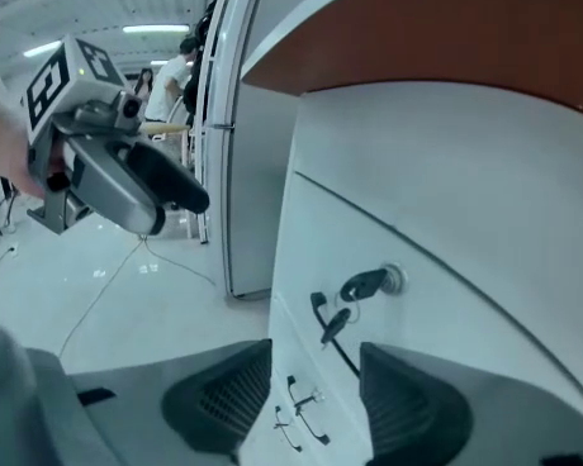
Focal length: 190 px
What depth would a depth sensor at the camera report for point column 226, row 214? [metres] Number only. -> 0.629
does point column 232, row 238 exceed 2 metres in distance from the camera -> no
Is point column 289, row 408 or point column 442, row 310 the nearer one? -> point column 442, row 310
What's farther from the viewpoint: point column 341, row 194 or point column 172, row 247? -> point column 172, row 247
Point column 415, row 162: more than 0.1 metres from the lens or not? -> no
